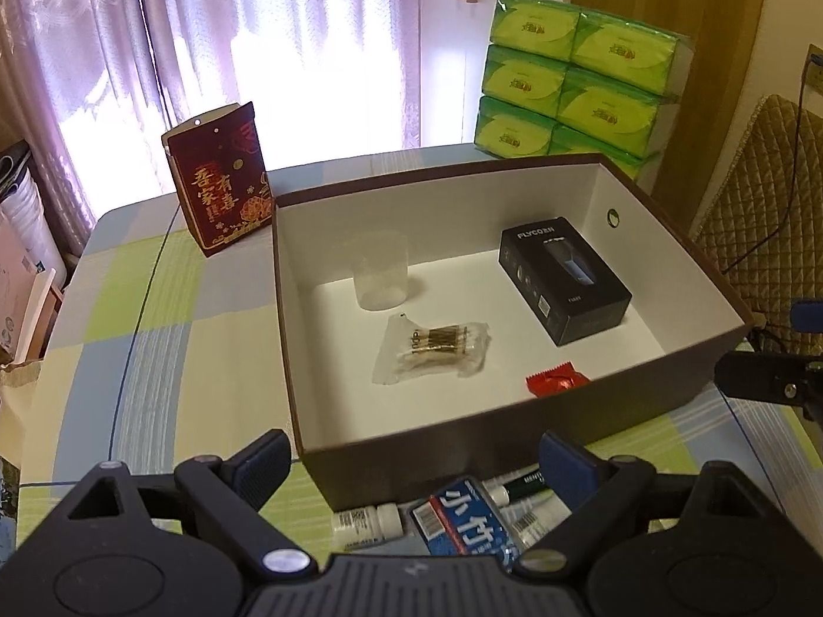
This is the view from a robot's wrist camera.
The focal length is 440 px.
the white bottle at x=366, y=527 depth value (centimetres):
27.8
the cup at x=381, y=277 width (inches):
2.1
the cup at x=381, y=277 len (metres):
0.078
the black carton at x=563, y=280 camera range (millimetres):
392
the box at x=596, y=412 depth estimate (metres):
0.278
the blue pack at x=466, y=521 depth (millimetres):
262
